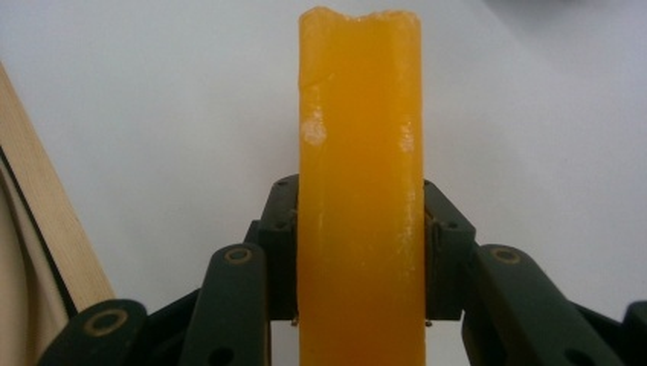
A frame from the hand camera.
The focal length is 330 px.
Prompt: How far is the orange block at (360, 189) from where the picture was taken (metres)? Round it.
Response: 0.08 metres

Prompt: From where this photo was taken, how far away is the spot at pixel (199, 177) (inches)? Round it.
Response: 7 inches

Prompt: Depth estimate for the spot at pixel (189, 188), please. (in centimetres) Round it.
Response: 17 centimetres

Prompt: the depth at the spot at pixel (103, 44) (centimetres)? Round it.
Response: 18 centimetres

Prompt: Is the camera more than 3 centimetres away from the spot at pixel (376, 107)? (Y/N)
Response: Y

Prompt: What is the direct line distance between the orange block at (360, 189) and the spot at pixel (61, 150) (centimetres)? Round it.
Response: 18 centimetres

